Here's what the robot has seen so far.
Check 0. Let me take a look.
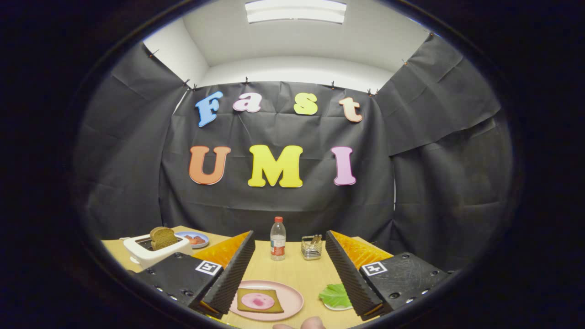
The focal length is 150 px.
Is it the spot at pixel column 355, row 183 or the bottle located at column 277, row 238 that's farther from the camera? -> spot at pixel column 355, row 183
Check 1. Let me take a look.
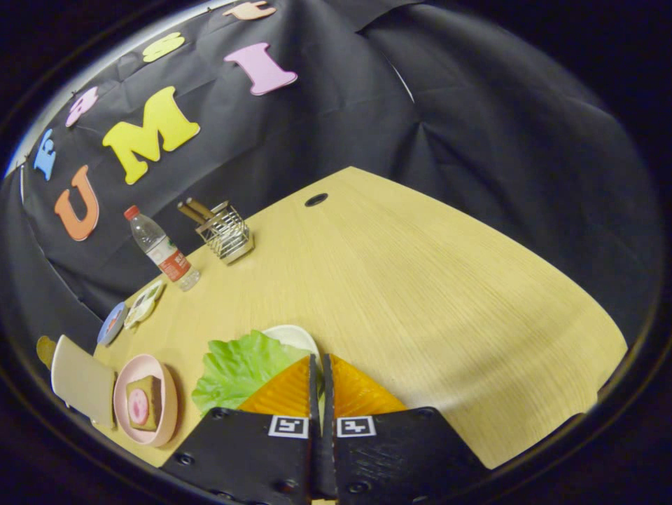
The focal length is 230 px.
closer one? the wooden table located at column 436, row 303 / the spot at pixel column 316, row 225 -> wooden table located at column 436, row 303
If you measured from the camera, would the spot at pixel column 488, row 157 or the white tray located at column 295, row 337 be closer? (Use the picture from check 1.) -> white tray located at column 295, row 337
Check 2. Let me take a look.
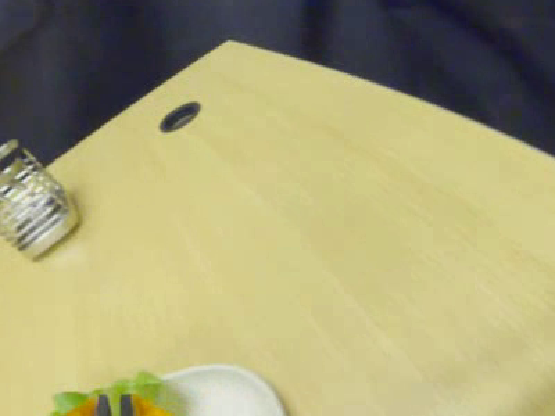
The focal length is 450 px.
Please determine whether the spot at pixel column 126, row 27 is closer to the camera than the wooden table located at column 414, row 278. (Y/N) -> N
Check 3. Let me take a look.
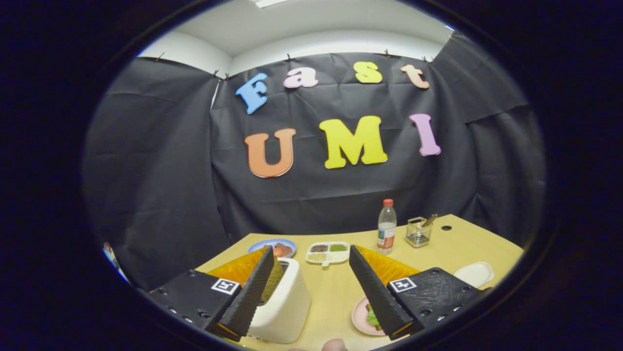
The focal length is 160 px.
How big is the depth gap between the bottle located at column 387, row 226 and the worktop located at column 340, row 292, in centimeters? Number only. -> 15.4
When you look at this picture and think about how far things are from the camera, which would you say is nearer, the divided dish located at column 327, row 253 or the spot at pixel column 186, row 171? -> divided dish located at column 327, row 253
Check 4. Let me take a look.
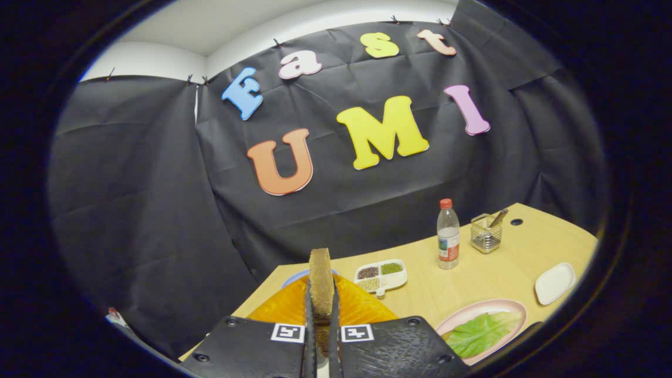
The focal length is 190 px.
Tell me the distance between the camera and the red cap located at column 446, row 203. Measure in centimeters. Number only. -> 43.1
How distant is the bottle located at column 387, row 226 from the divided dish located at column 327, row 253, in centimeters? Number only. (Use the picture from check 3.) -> 24.6
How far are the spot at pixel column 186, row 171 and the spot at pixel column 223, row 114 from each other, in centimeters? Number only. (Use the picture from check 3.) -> 52.2
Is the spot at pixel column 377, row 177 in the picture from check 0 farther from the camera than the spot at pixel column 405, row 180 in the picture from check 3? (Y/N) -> Y
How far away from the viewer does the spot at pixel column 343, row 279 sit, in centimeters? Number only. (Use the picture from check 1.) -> 26.4
